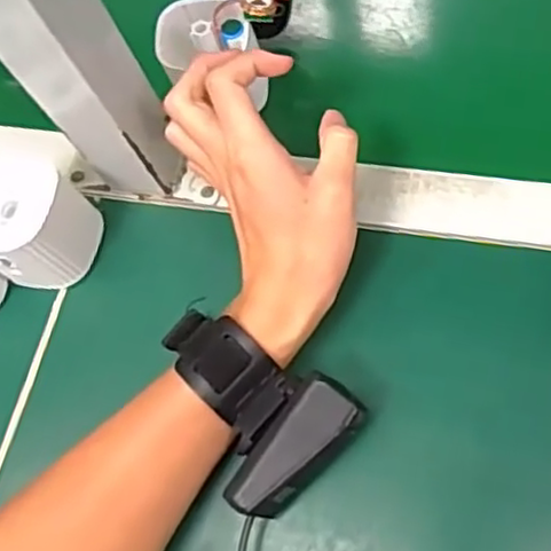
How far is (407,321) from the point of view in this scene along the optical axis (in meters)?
0.408

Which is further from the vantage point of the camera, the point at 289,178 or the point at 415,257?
the point at 415,257

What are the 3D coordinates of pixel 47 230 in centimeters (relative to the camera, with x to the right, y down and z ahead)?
(-11.6, -2.6, 40.6)

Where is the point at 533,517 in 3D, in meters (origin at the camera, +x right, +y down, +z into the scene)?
(0.126, 0.115, 0.367)

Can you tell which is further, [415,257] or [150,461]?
[415,257]

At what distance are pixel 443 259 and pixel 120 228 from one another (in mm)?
198

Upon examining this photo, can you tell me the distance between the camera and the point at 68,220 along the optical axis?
421mm

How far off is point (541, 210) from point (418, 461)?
0.154 m

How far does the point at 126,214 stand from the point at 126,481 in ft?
0.573

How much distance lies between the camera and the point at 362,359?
40.4 cm

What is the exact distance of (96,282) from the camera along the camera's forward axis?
0.476 metres

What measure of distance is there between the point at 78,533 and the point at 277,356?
0.353ft

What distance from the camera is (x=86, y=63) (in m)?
0.347

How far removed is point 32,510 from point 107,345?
5.69 inches

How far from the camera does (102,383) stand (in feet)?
1.605

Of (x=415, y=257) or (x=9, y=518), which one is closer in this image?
(x=9, y=518)

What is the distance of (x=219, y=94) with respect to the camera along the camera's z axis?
36.1 centimetres

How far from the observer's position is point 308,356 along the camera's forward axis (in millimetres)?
401

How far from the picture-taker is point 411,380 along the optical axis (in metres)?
0.399

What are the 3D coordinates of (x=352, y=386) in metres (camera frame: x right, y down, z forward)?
(0.042, 0.056, 0.399)
